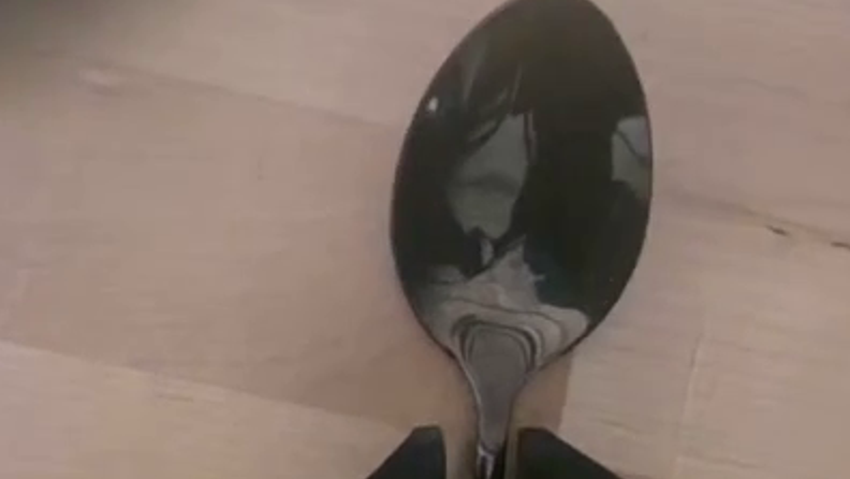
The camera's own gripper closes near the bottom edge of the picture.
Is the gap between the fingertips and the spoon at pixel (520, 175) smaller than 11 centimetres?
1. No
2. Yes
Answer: 2
